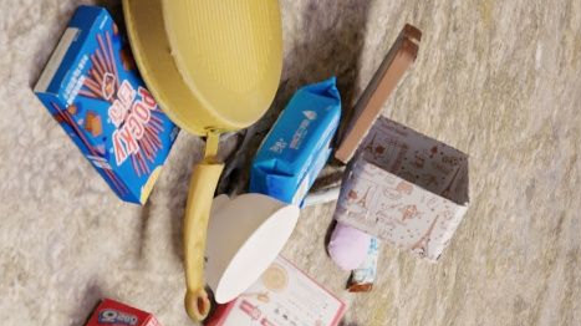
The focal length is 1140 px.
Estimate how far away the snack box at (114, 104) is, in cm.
92.6
